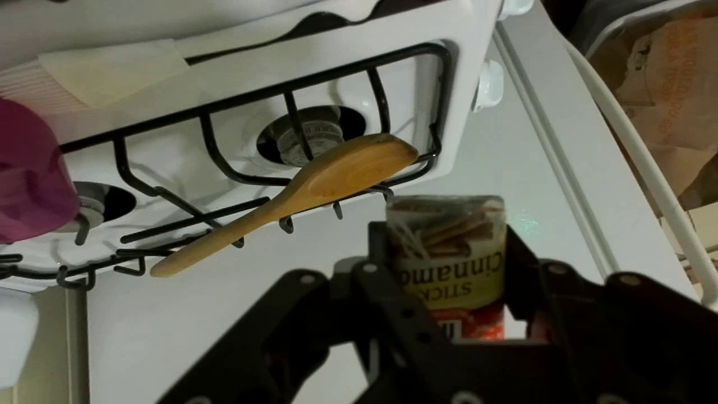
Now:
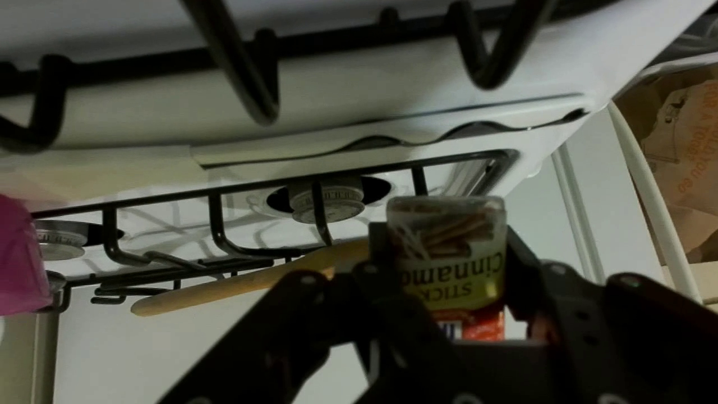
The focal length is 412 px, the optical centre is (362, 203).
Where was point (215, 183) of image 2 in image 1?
[201, 98]
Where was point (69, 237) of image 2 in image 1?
[88, 202]
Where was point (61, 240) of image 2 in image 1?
[82, 204]
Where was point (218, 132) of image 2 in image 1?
[193, 22]
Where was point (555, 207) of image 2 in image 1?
[531, 145]
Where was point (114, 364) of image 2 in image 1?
[141, 350]
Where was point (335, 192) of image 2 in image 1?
[314, 126]
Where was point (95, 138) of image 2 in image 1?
[99, 34]
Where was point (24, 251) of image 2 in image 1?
[52, 160]
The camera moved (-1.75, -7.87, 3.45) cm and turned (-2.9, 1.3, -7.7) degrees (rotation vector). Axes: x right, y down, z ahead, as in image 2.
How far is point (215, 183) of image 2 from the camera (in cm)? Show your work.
In image 1: (201, 98)
Lens distortion: small
Without the rotation = (201, 98) rotated by (2.9, -1.3, 7.7) degrees = (205, 53)
Shift in y = 53 − 183 = -130 px
Pixels from centre = 53 − 203 = -150 px
Depth = (focal length × move down − pixels from centre × move ahead) ÷ shift = (412 × (-7.87) − (-150) × 3.45) ÷ (-130) = (-3242.44 − (-517.5)) ÷ (-130) = -2724.94 ÷ (-130) = 21.0 cm
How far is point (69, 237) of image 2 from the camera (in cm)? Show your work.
In image 1: (88, 202)
Lens distortion: small
Without the rotation = (88, 202) rotated by (2.9, -1.3, 7.7) degrees = (77, 143)
Shift in y = 143 − 237 = -94 px
Pixels from centre = 143 − 203 = -60 px
Depth = (focal length × move down − pixels from centre × move ahead) ÷ shift = (412 × (-7.87) − (-60) × 3.45) ÷ (-94) = (-3242.44 − (-207)) ÷ (-94) = -3035.44 ÷ (-94) = 32.3 cm
